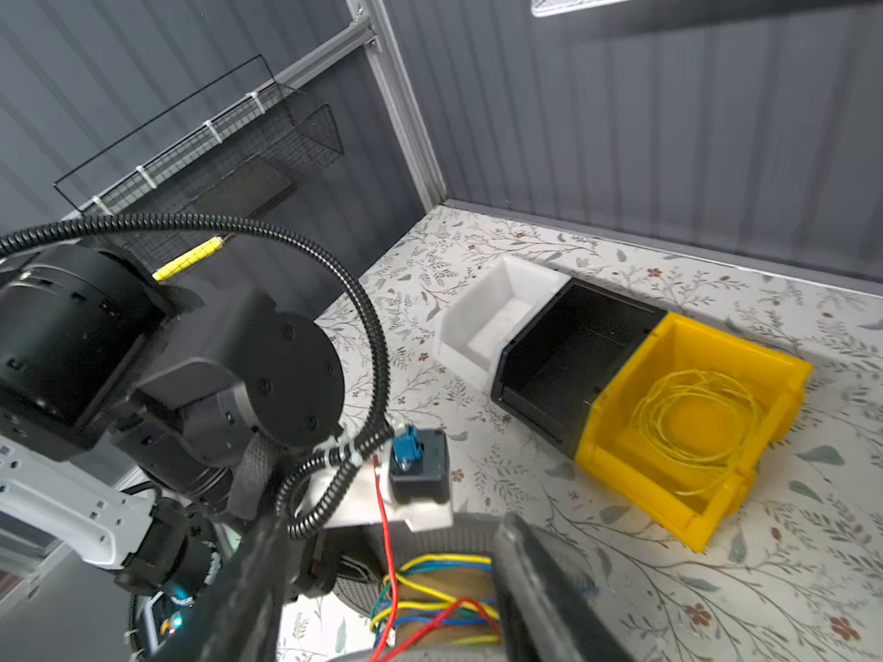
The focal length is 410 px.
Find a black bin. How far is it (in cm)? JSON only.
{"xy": [567, 353], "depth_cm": 55.0}
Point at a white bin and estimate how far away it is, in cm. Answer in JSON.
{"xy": [492, 315], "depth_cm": 64.8}
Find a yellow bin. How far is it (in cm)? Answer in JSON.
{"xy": [774, 391], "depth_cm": 37.8}
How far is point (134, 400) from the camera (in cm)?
17.2
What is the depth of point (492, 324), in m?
0.64
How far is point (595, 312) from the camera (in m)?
0.53
